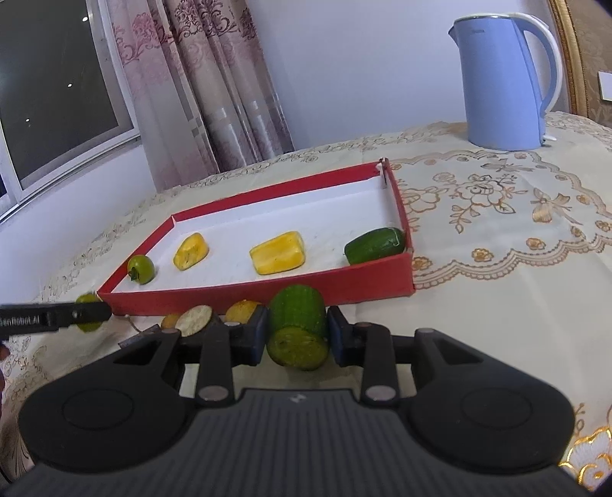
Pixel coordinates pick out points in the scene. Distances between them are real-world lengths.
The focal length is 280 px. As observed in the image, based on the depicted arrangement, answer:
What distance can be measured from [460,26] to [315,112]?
0.977 m

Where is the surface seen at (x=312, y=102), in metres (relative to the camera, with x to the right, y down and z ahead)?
(0.074, -0.652, 1.210)

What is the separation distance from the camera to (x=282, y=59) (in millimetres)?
1154

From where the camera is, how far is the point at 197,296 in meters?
0.211

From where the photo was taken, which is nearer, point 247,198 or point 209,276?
point 209,276

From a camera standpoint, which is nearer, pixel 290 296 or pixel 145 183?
pixel 290 296

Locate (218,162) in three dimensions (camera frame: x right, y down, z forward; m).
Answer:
(-0.295, -0.305, 1.023)

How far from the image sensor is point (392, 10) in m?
0.767

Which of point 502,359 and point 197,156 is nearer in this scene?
point 502,359

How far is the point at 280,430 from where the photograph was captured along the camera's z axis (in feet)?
0.152

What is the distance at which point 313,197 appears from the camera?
351 mm

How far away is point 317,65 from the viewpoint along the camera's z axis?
1.087 m

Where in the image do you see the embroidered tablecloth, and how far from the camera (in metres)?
(497, 237), 0.196 metres

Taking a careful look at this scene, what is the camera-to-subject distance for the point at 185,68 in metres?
0.849

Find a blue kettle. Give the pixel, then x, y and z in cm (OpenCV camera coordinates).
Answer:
[505,80], at (32.5, -25.2, 29.8)

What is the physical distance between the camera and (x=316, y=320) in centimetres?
12.3

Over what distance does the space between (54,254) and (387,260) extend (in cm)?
111.5

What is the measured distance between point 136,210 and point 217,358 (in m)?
0.778

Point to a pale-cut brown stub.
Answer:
(193,320)

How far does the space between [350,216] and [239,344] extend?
0.227m
